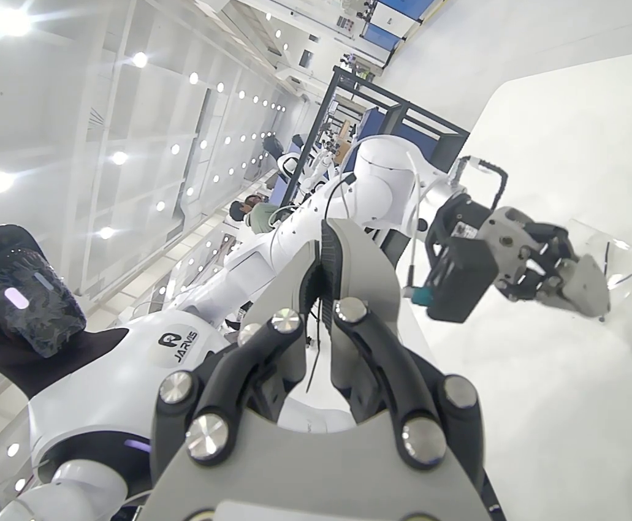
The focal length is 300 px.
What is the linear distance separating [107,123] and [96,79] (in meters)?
0.576

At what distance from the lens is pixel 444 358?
564mm

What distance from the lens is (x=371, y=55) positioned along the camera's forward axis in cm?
524.4

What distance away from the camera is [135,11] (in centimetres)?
335.4

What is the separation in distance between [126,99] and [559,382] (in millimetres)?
5240

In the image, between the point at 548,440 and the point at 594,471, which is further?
the point at 548,440

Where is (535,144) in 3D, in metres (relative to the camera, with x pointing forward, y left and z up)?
(0.534, -0.409, 0.213)

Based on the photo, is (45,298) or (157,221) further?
(157,221)

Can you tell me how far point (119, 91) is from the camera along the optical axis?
12.113 feet

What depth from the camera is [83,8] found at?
9.004 feet

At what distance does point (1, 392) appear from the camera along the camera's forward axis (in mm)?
3521

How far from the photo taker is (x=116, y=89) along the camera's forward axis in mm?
3640

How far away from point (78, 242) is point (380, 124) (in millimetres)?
4662

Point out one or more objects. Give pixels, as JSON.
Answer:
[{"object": "thin black plastic strip", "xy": [317, 352]}]

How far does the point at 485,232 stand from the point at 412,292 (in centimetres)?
9.9

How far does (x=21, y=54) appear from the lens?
2416mm

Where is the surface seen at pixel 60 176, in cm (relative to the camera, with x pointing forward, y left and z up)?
(343.0, 327.3, 106.6)

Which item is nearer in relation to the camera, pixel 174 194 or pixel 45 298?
pixel 45 298
